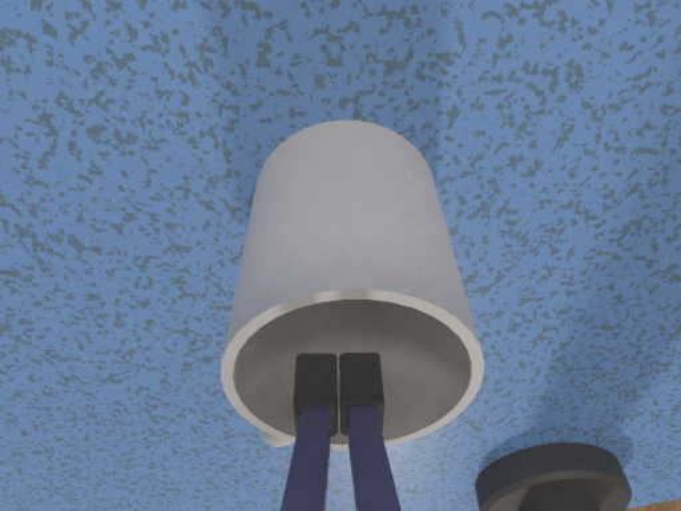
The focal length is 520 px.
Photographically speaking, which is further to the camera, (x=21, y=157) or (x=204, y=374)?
(x=204, y=374)

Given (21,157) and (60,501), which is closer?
(21,157)

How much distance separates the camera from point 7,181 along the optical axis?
0.184m

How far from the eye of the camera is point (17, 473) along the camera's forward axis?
1.041ft

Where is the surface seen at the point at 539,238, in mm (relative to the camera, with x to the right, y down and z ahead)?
(78, -7, 205)

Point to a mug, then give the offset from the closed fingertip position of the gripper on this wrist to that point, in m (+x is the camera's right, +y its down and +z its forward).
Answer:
[350,244], offset (0.003, -0.032, -0.012)

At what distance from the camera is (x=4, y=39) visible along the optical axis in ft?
0.501

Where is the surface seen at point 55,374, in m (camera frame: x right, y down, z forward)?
(-0.139, 0.058, 0.255)

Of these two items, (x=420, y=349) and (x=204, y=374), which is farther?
(x=204, y=374)

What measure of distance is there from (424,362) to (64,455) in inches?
9.87

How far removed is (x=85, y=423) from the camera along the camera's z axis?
28.4 cm

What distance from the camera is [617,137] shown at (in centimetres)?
17.7

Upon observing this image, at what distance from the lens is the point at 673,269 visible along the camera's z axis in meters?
0.216

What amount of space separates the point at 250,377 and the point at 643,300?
0.583 feet

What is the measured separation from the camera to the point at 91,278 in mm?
215

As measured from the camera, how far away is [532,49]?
0.157 metres

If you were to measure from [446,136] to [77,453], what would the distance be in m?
0.275

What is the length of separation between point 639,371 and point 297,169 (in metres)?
0.211
